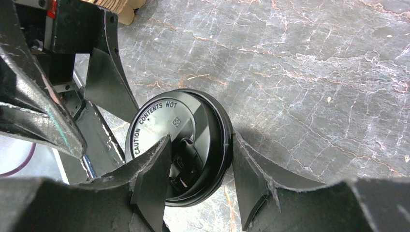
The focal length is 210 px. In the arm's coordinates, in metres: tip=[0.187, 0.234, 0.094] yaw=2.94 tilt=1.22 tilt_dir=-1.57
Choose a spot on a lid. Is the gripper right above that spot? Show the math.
Lid: at (180, 126)
Where the gripper would land: (201, 140)
Gap right in the image ~ -0.013 m
Gap up in the image ~ 0.010 m
Image right, in the arm's axes = (cos(yaw), sin(yaw)) = (cos(2.94), sin(2.94)) = (-0.980, 0.200)
Image up, in the arm's axes = (-sin(yaw), cos(yaw)) = (-0.200, -0.980)
Move = gap right * image right + gap up * image up = -0.013 * (-0.980, 0.200) + 0.010 * (-0.200, -0.980) = (0.011, -0.012) m
New position = tip + move = (0.187, 0.234) + (0.011, -0.012) = (0.198, 0.222) m
Distance to move = sqrt(0.011**2 + (-0.012)**2) = 0.016 m
Lined up (within 0.02 m)? 0.016 < 0.02, so yes
